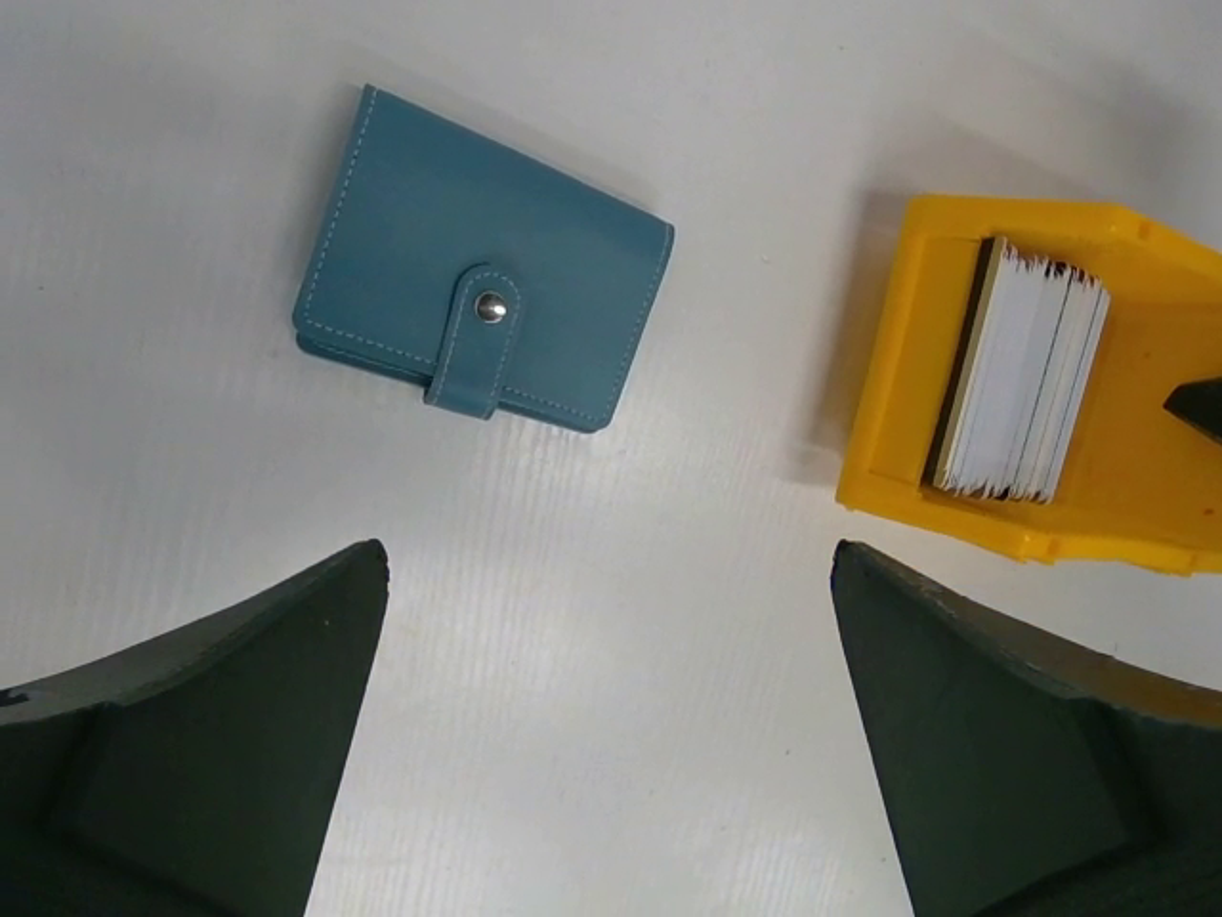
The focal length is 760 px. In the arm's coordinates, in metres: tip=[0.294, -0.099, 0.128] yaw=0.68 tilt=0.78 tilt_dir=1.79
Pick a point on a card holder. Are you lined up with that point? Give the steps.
Card holder: at (482, 316)
Spot straight below the gripper: (463, 460)
Error right in the image ≈ 0.001 m
Error up in the image ≈ 0.048 m
Image right, in the arm's axes = (cos(yaw), sin(yaw)) = (cos(0.68), sin(0.68)) = (0.778, 0.629)
Image up, in the arm's axes = (-sin(yaw), cos(yaw)) = (-0.629, 0.778)
Move = error right · image right + error up · image up = 0.001 · (0.778, 0.629) + 0.048 · (-0.629, 0.778) = (-0.029, 0.038) m
New position = tip + move = (0.294, -0.099) + (-0.029, 0.038) = (0.265, -0.061) m
Distance to move = √((-0.029)² + 0.038²) = 0.048 m
Lined up (within 0.02 m)? 0.048 ≥ 0.02, so no
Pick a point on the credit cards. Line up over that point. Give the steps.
Credit cards: at (1022, 373)
Spot straight below the gripper: (463, 460)
Error right in the image ≈ 0.193 m
Error up in the image ≈ 0.028 m
Image right, in the arm's axes = (cos(yaw), sin(yaw)) = (cos(0.68), sin(0.68)) = (0.778, 0.629)
Image up, in the arm's axes = (-sin(yaw), cos(yaw)) = (-0.629, 0.778)
Move = error right · image right + error up · image up = 0.193 · (0.778, 0.629) + 0.028 · (-0.629, 0.778) = (0.133, 0.143) m
New position = tip + move = (0.294, -0.099) + (0.133, 0.143) = (0.427, 0.044) m
Distance to move = √(0.133² + 0.143²) = 0.195 m
Lined up before moving (within 0.02 m)? 0.195 ≥ 0.02, so no
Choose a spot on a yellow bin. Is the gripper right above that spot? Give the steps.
Yellow bin: at (907, 363)
Spot straight below the gripper: (463, 460)
Error right in the image ≈ 0.156 m
Error up in the image ≈ 0.031 m
Image right, in the arm's axes = (cos(yaw), sin(yaw)) = (cos(0.68), sin(0.68)) = (0.778, 0.629)
Image up, in the arm's axes = (-sin(yaw), cos(yaw)) = (-0.629, 0.778)
Move = error right · image right + error up · image up = 0.156 · (0.778, 0.629) + 0.031 · (-0.629, 0.778) = (0.102, 0.122) m
New position = tip + move = (0.294, -0.099) + (0.102, 0.122) = (0.396, 0.023) m
Distance to move = √(0.102² + 0.122²) = 0.159 m
Lined up (within 0.02 m)? 0.159 ≥ 0.02, so no
